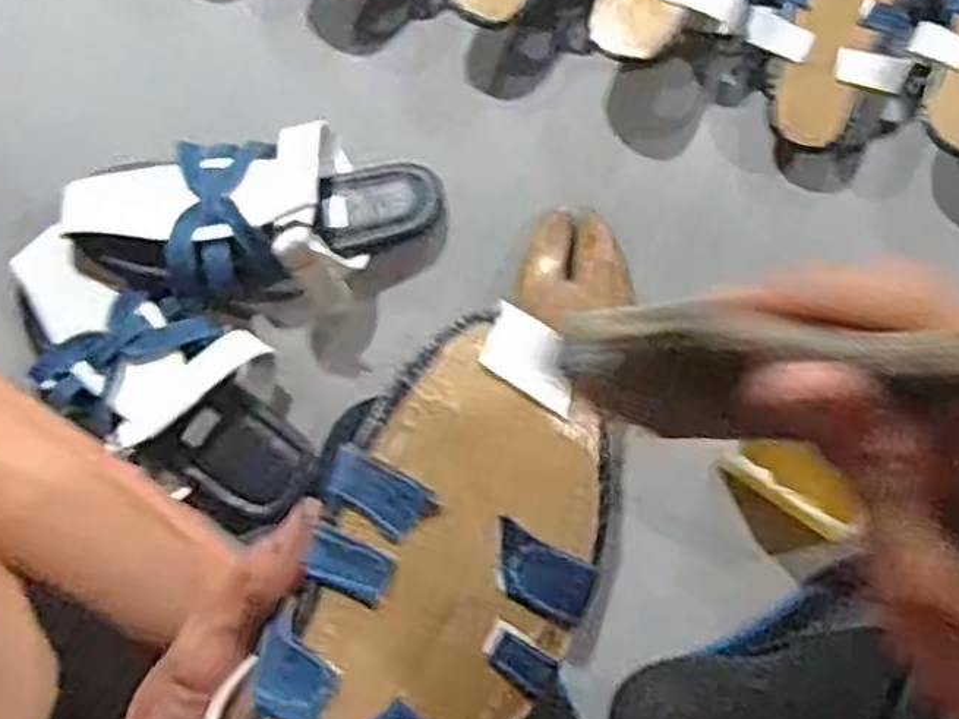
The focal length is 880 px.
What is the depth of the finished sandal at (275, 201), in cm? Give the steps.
Edge pixels: (76, 249), (443, 186)
Real size ≈ 25.5 cm
Size in the image = √((443 − 76)² + (249 − 186)²) = 372 px
Depth = focal length × real size / size in the image = 880 × 25.5 / 372 = 60.3 cm
